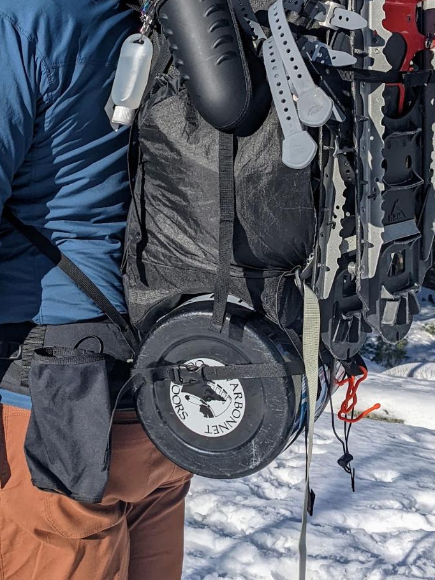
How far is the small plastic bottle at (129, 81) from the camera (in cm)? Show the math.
Edges: (142, 33), (116, 129)
Real span ≈ 17.3 cm
Span in the image = √((142 − 116)² + (129 − 33)²) = 99 px
Focal length ≈ 820 px
Depth = focal length × real span / span in the image = 820 × 17.3 / 99 = 143.3 cm
